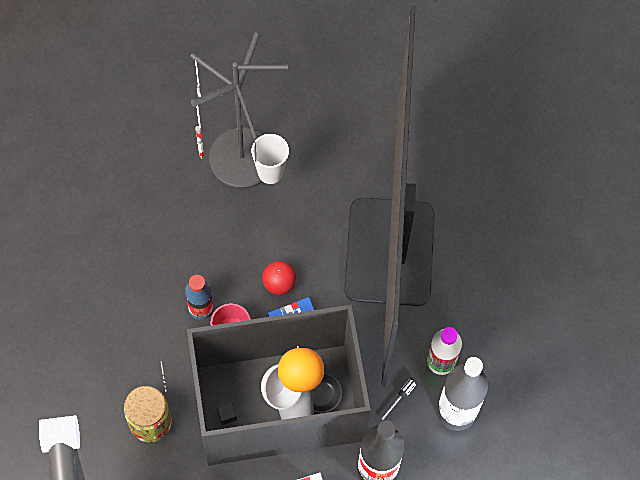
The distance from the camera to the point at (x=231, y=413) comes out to 2.92 m.
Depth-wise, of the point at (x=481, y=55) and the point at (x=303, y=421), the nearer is the point at (x=303, y=421).
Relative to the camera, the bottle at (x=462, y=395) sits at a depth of 2.77 m.
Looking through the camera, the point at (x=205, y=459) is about 2.92 m away.
